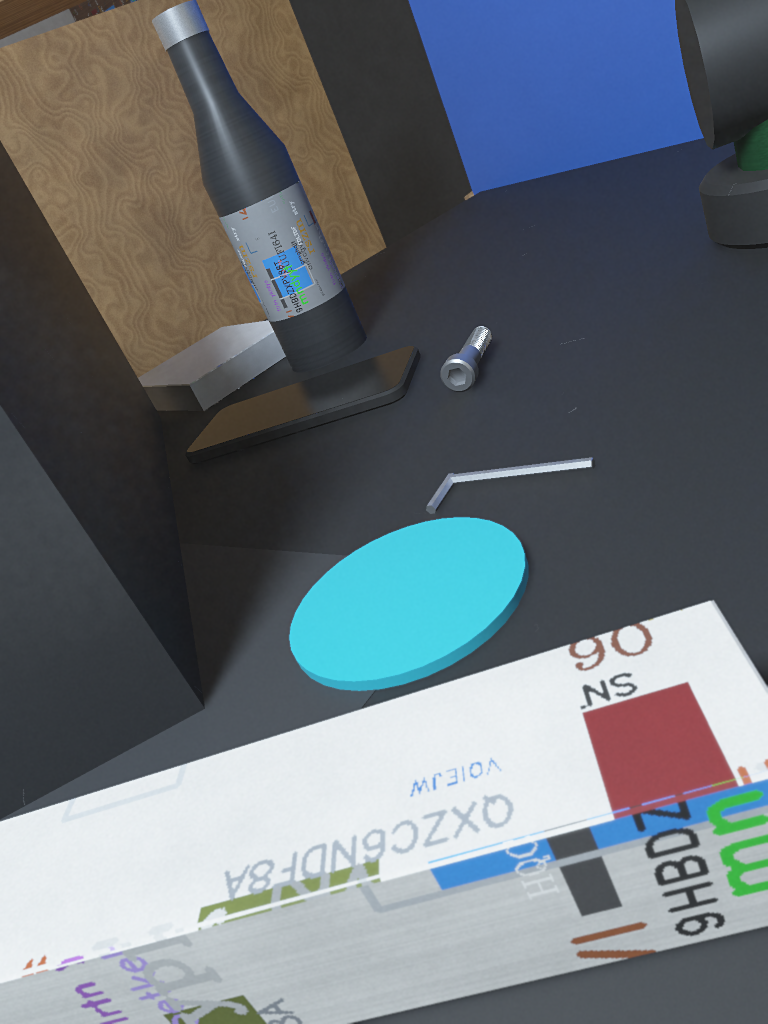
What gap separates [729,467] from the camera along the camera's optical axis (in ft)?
0.88

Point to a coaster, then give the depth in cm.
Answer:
[409, 604], 26.7 cm

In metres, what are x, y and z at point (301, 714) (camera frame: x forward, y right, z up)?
(0.247, -0.025, -0.062)

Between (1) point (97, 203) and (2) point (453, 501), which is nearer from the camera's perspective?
(2) point (453, 501)

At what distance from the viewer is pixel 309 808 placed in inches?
6.22

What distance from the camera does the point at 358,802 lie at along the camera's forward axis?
0.15 meters

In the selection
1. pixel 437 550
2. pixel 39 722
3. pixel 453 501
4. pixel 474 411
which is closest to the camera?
pixel 39 722

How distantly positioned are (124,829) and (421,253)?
2.216 ft

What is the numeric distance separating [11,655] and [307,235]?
374mm

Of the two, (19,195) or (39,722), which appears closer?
(39,722)

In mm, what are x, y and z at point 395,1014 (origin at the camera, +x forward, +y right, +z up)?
(157, 2, -98)

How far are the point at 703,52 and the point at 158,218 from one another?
2.347ft

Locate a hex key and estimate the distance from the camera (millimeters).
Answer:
[506,475], 320 millimeters

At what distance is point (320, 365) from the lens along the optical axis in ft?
1.86

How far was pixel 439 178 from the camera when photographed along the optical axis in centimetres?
202.7

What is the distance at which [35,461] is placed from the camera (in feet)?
0.74

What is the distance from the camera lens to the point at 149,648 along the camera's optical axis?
0.842ft

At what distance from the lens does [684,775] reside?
131 mm

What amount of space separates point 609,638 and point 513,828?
0.05 metres
